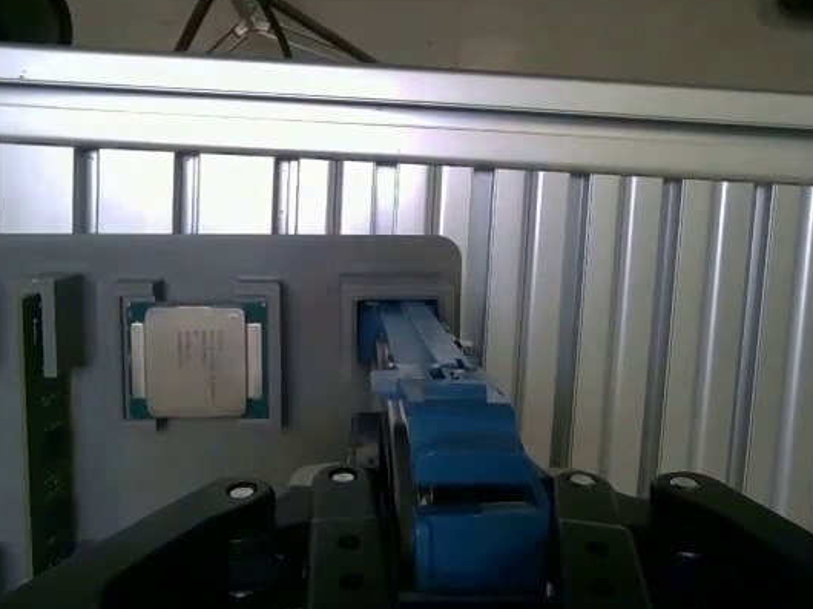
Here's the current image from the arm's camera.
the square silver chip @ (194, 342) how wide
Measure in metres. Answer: 0.037
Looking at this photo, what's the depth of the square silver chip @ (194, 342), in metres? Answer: 0.228
